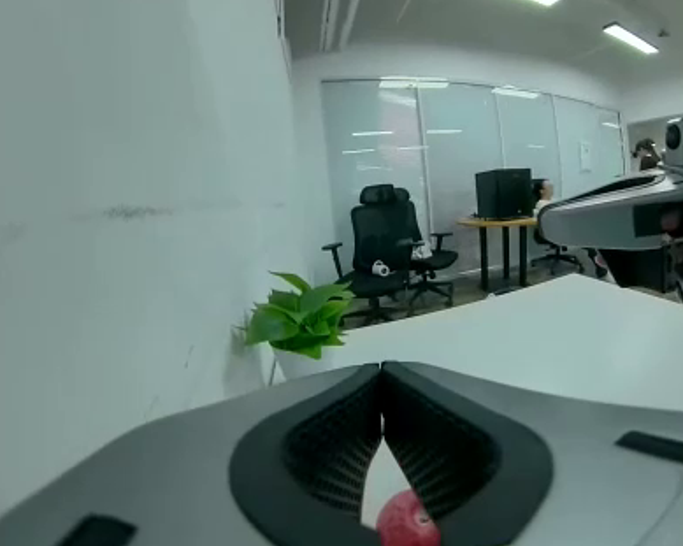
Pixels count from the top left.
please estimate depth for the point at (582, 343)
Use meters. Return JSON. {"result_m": 0.389}
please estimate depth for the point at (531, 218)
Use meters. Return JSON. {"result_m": 2.113}
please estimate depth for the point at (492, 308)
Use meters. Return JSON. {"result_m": 0.617}
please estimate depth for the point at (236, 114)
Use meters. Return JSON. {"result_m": 0.455}
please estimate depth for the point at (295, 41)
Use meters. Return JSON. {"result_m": 2.189}
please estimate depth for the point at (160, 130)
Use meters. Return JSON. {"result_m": 0.210}
